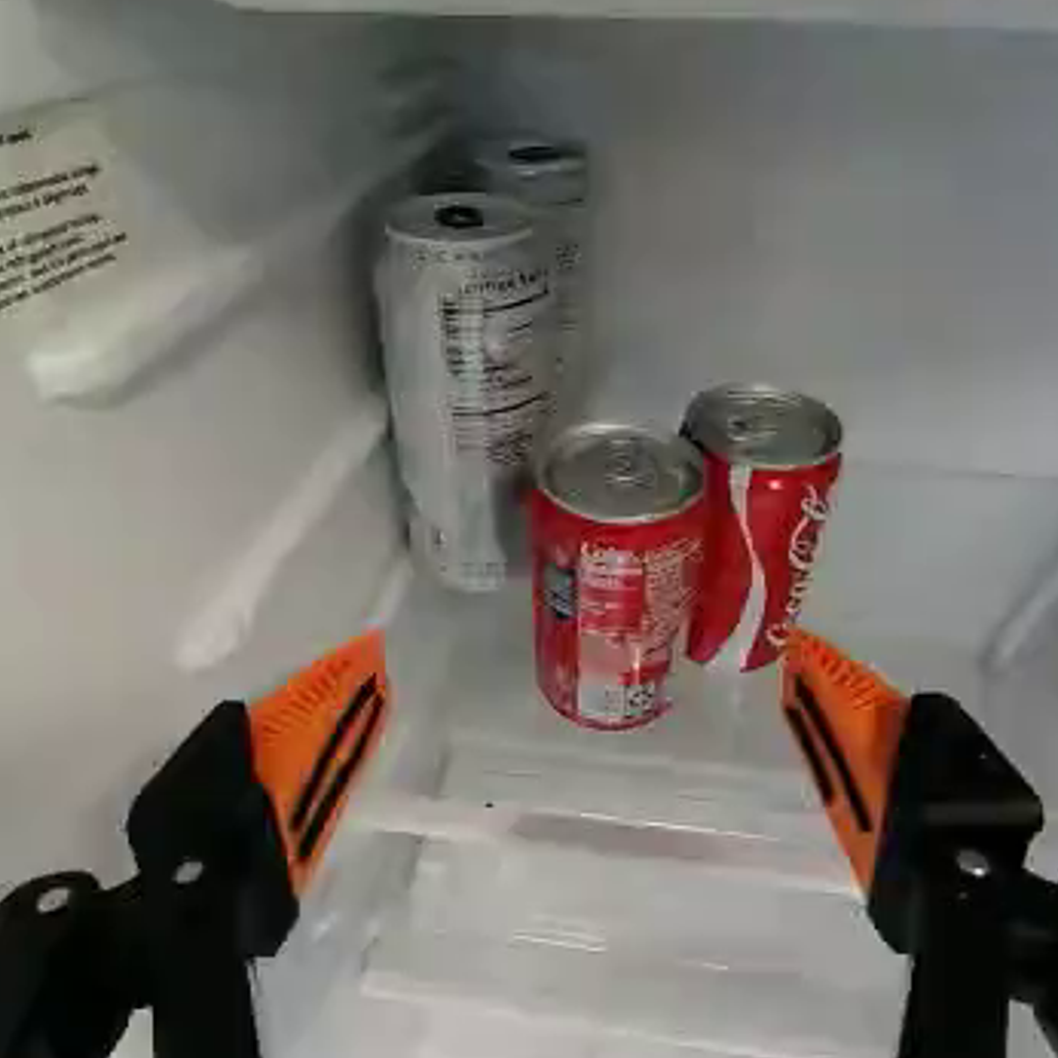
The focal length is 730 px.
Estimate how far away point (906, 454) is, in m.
0.432
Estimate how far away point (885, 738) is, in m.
0.142
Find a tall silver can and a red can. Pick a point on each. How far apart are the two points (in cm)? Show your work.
Tall silver can: pixel (466, 261), depth: about 24.5 cm
Red can: pixel (622, 490), depth: about 23.2 cm
Gap in the image plane: about 9.3 cm
Depth gap = 24.5 - 23.2 = 1.3 cm
Total distance = sqrt(gap in the image plane^2 + depth gap^2) = sqrt(9.3^2 + 1.3^2) = 9.4 cm
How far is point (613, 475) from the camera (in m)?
0.238
